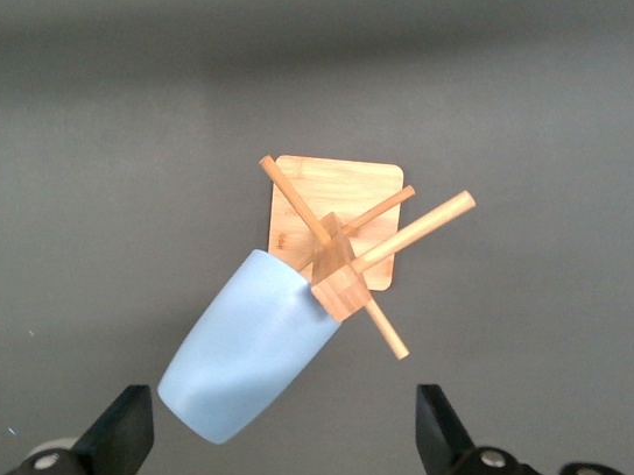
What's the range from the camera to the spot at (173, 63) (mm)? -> ~562 mm.
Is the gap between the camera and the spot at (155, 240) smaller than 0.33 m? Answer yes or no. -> No.
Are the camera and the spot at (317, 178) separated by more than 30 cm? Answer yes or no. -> Yes.
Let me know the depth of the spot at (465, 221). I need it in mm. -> ~583 mm.
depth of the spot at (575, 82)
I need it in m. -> ~0.560 m.
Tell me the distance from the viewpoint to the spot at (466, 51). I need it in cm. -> ~55.7 cm.
